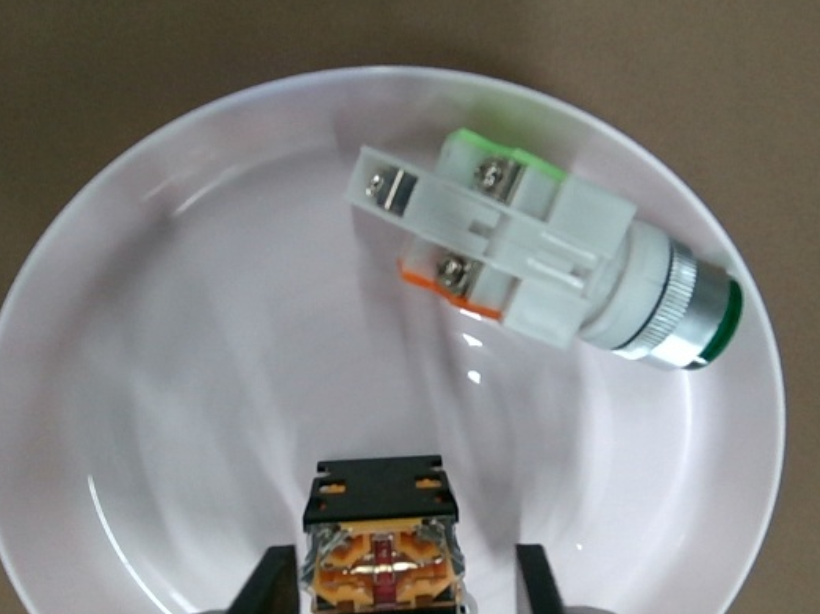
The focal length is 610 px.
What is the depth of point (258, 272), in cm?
13.6
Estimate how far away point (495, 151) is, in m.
0.11
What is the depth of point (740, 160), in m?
0.14
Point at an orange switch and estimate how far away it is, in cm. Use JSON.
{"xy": [384, 561], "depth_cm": 13.2}
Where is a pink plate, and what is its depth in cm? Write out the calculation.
Position in the image: (128, 443)
Edge pixels: (0, 309), (782, 459)
Size in pixels = √((782 − 0)² + (459 − 309)²) = 796 px
Real size ≈ 17.6 cm
Distance from the camera = focal length × real size / size in pixels = 610 × 17.6 / 796 = 13.5 cm
